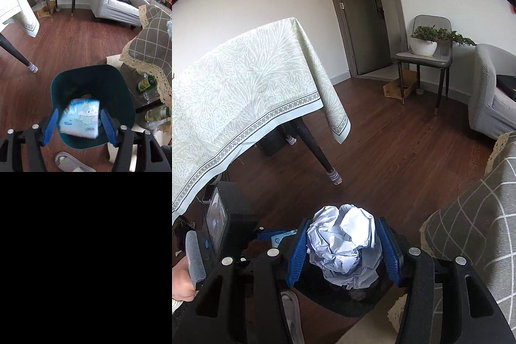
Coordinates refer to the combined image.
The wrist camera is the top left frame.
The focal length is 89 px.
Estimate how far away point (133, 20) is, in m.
0.695
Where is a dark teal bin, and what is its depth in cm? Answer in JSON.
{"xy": [94, 77], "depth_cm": 34.1}
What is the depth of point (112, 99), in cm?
33.9
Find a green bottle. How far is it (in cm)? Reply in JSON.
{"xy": [147, 85], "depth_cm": 31.7}
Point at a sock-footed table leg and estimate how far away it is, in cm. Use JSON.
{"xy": [32, 66], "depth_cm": 51.0}
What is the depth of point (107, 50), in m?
0.677
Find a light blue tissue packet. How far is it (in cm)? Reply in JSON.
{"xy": [81, 119], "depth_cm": 10.2}
